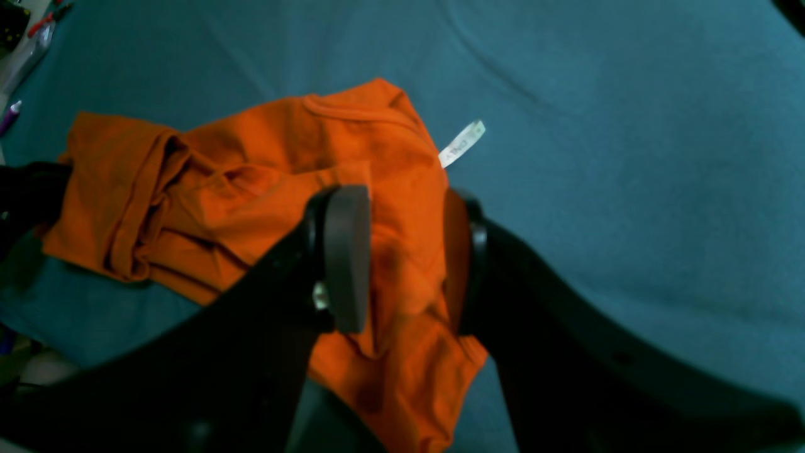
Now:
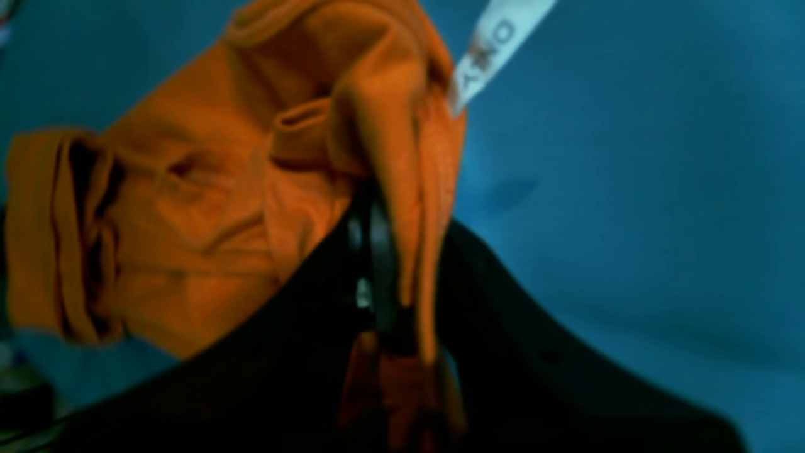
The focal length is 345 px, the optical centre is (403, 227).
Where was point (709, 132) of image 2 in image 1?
[642, 176]
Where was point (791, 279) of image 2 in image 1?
[685, 259]
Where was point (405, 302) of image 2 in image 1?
moved
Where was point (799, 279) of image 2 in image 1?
[690, 259]
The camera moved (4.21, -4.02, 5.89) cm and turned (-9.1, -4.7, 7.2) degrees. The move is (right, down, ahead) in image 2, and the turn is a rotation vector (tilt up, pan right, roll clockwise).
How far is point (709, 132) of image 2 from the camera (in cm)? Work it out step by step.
Match in image 1: (642, 176)
Lens distortion: small
Without the rotation = (642, 176) rotated by (9.1, 4.7, -7.2) degrees = (686, 77)
Disparity in y = 77 - 132 = -55 px
Pixels from centre = 77 - 227 = -150 px
Depth = (focal length × move down - pixels from centre × move ahead) / disparity = (345 × (-4.02) - (-150) × 5.89) / (-55) = (-1386.9 - (-883.5)) / (-55) = -503.4 / (-55) = 9.2 cm
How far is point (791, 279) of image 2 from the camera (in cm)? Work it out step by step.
Match in image 1: (685, 259)
Lens distortion: too large to triangulate
Depth ≈ 8.7 cm
